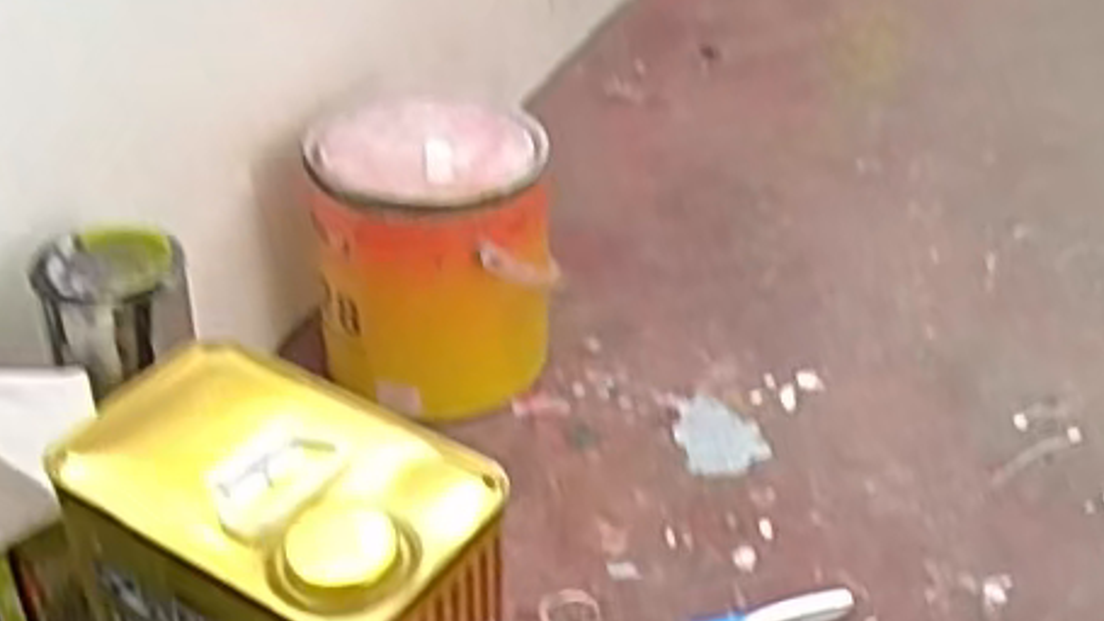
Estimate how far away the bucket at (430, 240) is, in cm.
94.2
